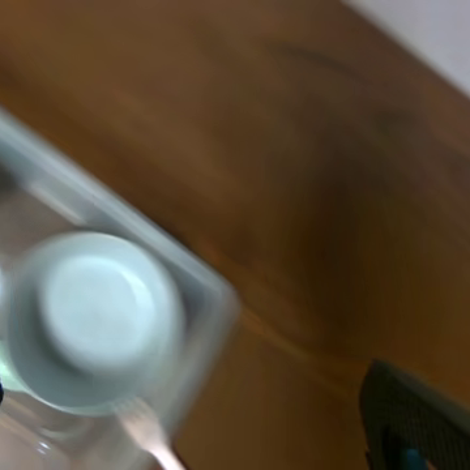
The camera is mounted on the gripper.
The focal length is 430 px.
In the pointing direction, the distance still to close between the jaws and the white plastic fork at (141, 428) is 0.177 meters.
To reach the white plastic fork at (141, 428), the hand has to go left.
